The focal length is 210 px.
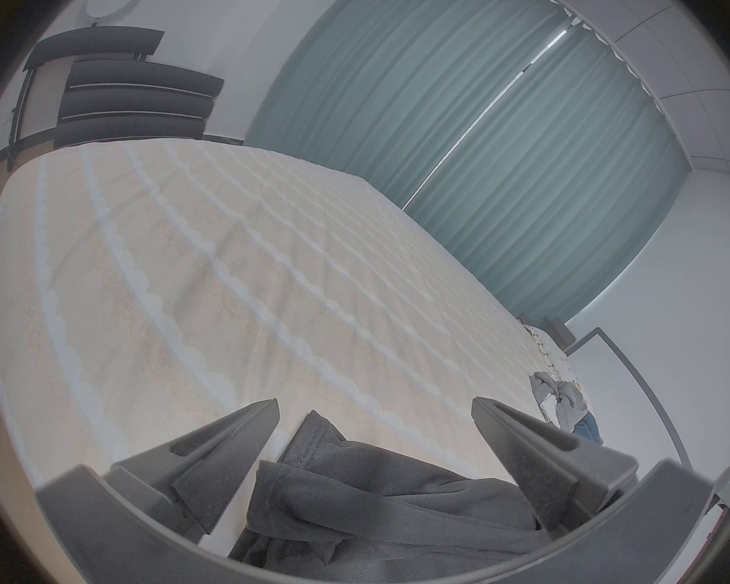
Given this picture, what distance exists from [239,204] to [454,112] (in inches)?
62.10

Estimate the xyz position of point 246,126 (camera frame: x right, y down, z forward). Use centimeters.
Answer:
(-108.0, -150.1, 148.0)

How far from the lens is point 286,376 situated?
15.7cm

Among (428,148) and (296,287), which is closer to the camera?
(296,287)

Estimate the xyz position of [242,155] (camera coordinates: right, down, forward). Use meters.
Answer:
(-0.289, -0.321, 0.408)

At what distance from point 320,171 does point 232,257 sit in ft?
2.22

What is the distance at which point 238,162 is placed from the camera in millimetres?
370

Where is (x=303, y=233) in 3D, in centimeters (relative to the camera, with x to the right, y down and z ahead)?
(-9.7, -9.2, 32.4)

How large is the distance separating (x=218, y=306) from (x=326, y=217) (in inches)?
12.67

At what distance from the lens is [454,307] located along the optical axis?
1.711 ft

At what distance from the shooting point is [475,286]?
977mm

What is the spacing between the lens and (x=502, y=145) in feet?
3.59

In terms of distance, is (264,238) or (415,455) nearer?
(415,455)

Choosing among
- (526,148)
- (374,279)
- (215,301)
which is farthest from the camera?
(526,148)

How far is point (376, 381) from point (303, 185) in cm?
49.3

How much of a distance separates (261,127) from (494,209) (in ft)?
6.71

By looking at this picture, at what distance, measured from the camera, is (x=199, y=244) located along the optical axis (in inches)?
7.28

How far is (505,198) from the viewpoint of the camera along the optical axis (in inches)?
48.44

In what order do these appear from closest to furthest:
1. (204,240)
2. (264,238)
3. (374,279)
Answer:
(204,240)
(264,238)
(374,279)

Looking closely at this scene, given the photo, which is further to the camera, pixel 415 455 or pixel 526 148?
pixel 526 148

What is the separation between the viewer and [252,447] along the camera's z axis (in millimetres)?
66

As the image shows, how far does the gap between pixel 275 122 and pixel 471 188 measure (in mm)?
1681

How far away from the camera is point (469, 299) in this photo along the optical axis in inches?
27.74
